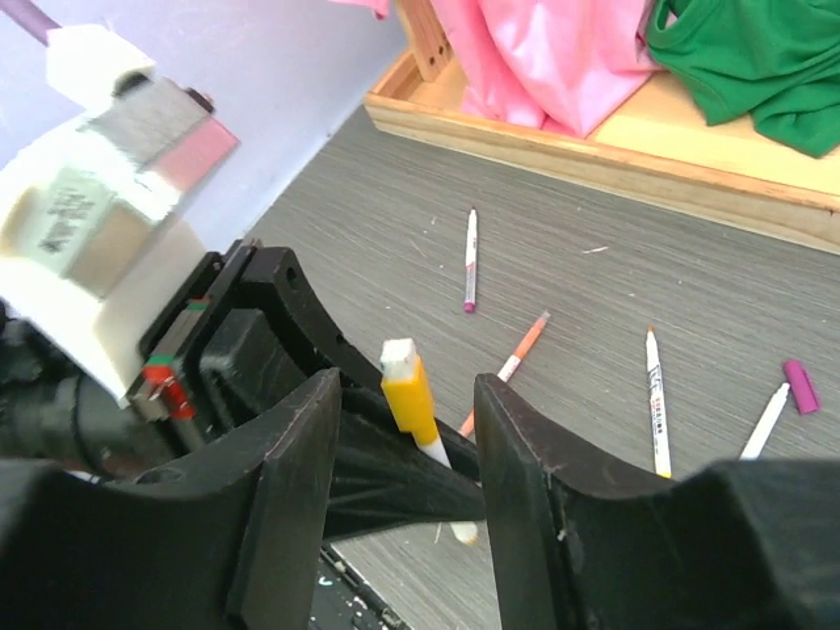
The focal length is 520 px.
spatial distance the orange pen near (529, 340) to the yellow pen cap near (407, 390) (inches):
13
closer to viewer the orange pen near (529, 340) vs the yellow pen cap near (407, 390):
yellow pen cap
